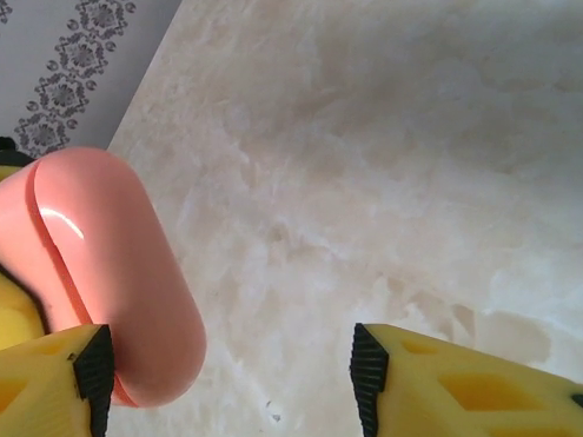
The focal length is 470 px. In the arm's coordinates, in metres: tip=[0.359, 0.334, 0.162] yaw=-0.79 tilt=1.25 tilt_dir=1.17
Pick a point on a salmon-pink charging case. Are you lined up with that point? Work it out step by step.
Salmon-pink charging case: at (71, 223)
Spot straight below the gripper: (526, 415)
Offset right in the image ~ -0.006 m
Offset up in the image ~ 0.018 m
Image right, in the arm's axes = (cos(yaw), sin(yaw)) = (cos(-0.79), sin(-0.79)) = (0.704, -0.710)
Image up, in the arm's axes = (-sin(yaw), cos(yaw)) = (0.710, 0.704)
Move = offset right * image right + offset up * image up = -0.006 * (0.704, -0.710) + 0.018 * (0.710, 0.704) = (0.009, 0.017) m
Target = tip + move = (0.359, 0.334) + (0.009, 0.017) = (0.368, 0.351) m
Length of the move = sqrt(0.009**2 + 0.017**2) = 0.019 m
Lined up (within 0.02 m)? 0.019 < 0.02, so yes
